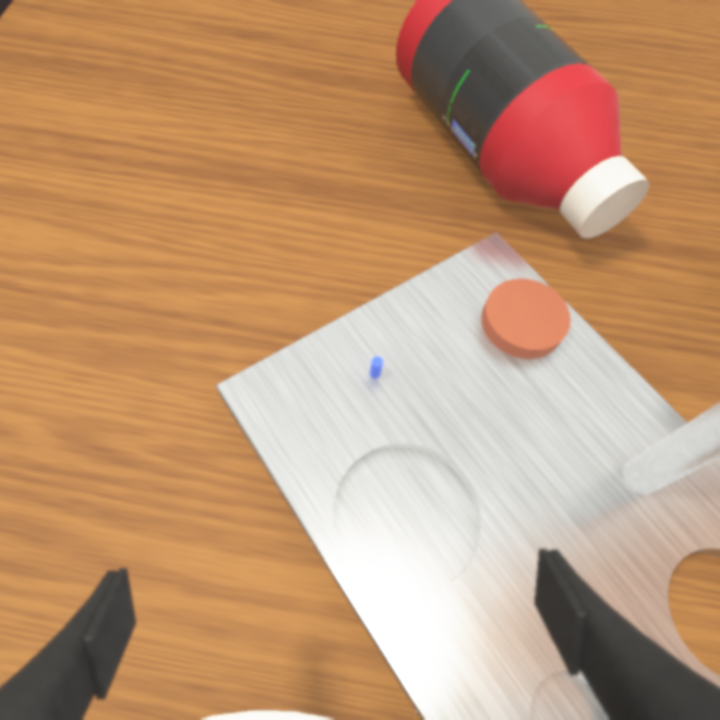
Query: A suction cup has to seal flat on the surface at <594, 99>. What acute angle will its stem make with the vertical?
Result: 34 deg.
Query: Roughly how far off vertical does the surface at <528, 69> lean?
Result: 67 deg.
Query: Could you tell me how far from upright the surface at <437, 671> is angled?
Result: 90 deg.
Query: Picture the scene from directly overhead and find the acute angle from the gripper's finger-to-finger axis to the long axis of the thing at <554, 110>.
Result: 66 deg.
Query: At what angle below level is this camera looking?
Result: 61 deg.
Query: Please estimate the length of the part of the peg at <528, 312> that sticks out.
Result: 0.7 centimeters.
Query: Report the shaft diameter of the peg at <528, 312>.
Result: 3.2 centimeters.
